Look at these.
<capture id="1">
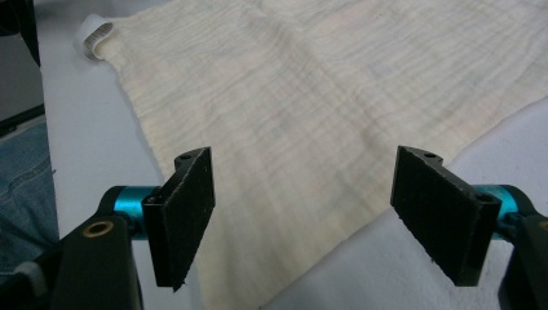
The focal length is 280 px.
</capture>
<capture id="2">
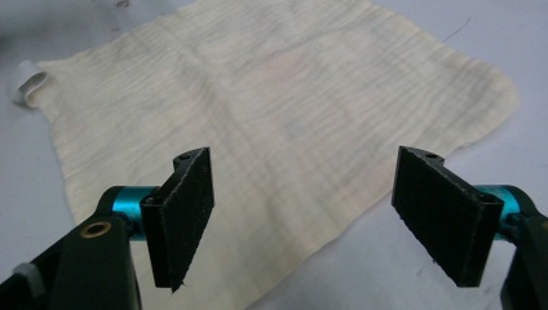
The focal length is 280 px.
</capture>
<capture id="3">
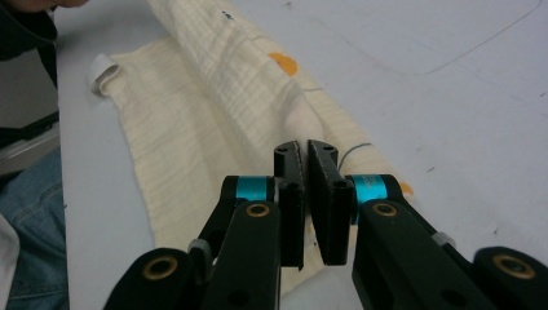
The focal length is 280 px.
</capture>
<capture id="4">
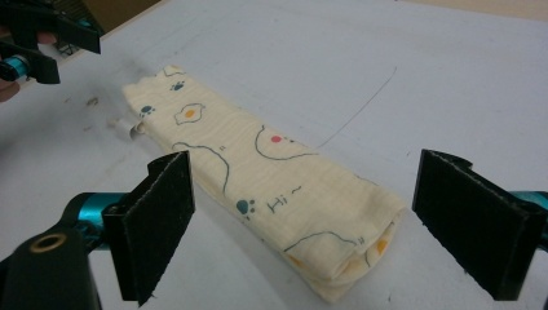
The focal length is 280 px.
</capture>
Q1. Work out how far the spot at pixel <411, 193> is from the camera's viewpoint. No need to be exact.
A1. 7 in or so.

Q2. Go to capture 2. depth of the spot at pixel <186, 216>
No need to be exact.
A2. 3 in.

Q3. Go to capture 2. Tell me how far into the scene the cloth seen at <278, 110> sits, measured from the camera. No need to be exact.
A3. Approximately 8 in.

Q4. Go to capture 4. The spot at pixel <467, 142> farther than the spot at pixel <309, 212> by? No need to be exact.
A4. Around 1 in deeper.

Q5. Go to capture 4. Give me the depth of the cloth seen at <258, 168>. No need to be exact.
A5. It's roughly 8 in from the lens.

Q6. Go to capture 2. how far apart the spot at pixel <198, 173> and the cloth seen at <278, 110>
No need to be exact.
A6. ~5 in

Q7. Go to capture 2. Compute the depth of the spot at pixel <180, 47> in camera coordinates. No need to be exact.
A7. 11 in or so.

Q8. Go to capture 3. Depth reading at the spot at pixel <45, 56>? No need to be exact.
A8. Close to 14 in.

